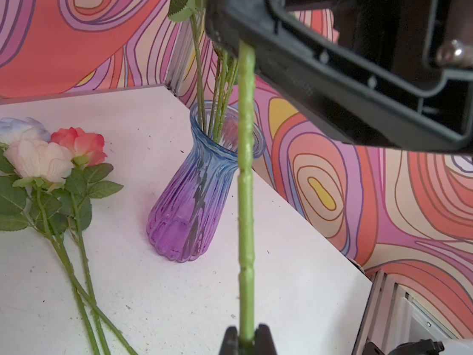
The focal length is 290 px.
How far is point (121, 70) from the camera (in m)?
0.696
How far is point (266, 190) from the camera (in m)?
0.684
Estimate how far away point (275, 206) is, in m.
0.658
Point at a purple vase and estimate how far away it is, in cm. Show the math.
Position in the image: (185, 215)
Edge pixels: (176, 172), (227, 193)
Size in pixels = √((227 − 176)² + (193 − 172)²) = 55 px
True size ≈ 7.5 cm
Distance from the camera = focal length × true size / size in pixels = 290 × 7.5 / 55 = 39.5 cm
